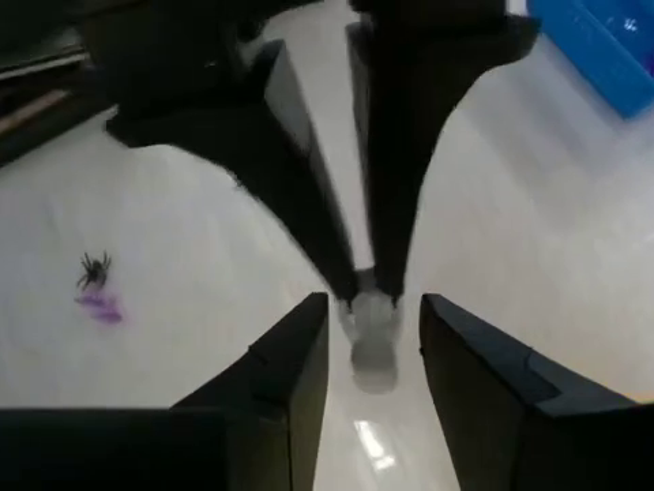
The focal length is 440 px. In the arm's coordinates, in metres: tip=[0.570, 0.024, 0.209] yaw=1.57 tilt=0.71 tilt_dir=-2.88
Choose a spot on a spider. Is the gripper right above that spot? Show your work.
Spider: at (96, 266)
Spot straight below the gripper: (390, 325)
Gap right in the picture ~ -0.258 m
Gap up in the picture ~ 0.079 m
Picture right, in the arm's axes = (cos(yaw), sin(yaw)) = (cos(1.57), sin(1.57)) = (0.001, 1.000)
Picture up, in the arm's axes = (-sin(yaw), cos(yaw)) = (-1.000, 0.001)
Move = gap right * picture right + gap up * picture up = -0.258 * (0.001, 1.000) + 0.079 * (-1.000, 0.001) = (-0.079, -0.258) m
Target = tip + move = (0.570, 0.024) + (-0.079, -0.258) = (0.491, -0.234) m
Distance to move = sqrt((-0.079)**2 + (-0.258)**2) = 0.270 m
Lined up (within 0.02 m)? 0.270 >= 0.02, so no
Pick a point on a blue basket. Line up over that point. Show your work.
Blue basket: at (653, 25)
Spot straight below the gripper: (390, 325)
Gap right in the picture ~ 0.185 m
Gap up in the picture ~ 0.245 m
Picture right, in the arm's axes = (cos(yaw), sin(yaw)) = (cos(1.57), sin(1.57)) = (0.001, 1.000)
Picture up, in the arm's axes = (-sin(yaw), cos(yaw)) = (-1.000, 0.001)
Move = gap right * picture right + gap up * picture up = 0.185 * (0.001, 1.000) + 0.245 * (-1.000, 0.001) = (-0.245, 0.185) m
Target = tip + move = (0.570, 0.024) + (-0.245, 0.185) = (0.325, 0.209) m
Distance to move = sqrt((-0.245)**2 + 0.185**2) = 0.307 m
Lined up before the move (within 0.02 m)? 0.307 >= 0.02, so no
